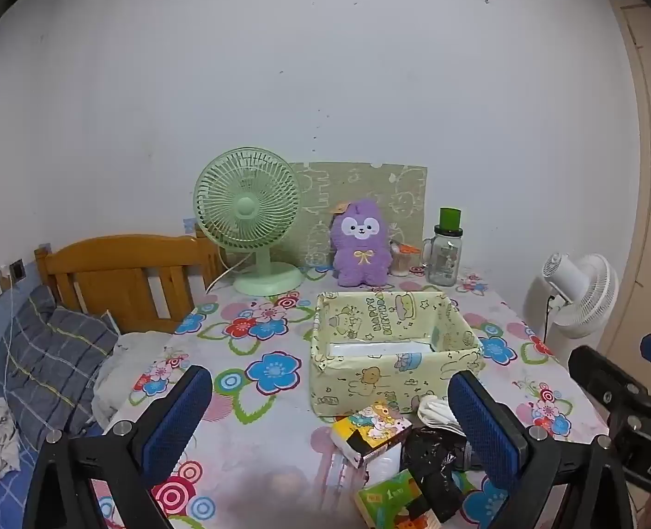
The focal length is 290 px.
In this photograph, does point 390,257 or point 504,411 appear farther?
point 390,257

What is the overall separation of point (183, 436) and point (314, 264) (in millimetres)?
732

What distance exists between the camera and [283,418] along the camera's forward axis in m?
0.31

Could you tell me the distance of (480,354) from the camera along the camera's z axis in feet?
0.89

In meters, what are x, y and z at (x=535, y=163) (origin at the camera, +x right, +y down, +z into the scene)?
(0.648, -0.331, 0.668)

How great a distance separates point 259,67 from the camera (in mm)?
608

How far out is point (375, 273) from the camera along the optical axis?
2.147ft

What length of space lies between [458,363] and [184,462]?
1.077ft

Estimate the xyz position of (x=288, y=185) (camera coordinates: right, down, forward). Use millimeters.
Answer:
(-70, -152, 533)

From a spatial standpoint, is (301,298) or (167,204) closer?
(301,298)

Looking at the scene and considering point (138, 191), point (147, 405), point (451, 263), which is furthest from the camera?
point (138, 191)

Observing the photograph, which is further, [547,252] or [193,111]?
[547,252]

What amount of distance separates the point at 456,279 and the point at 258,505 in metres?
0.64

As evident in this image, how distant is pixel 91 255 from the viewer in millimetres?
757

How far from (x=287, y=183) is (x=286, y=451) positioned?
451 mm

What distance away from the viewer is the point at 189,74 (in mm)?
602

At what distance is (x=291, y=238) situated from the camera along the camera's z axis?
30.59 inches

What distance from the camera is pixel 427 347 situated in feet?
1.37

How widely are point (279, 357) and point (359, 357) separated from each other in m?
0.19

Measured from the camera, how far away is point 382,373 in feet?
0.90

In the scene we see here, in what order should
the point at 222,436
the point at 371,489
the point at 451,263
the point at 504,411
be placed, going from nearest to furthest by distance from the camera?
the point at 504,411, the point at 371,489, the point at 222,436, the point at 451,263

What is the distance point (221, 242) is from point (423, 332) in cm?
42.4

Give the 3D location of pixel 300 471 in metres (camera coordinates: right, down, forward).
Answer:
(-0.027, 0.212, 0.237)
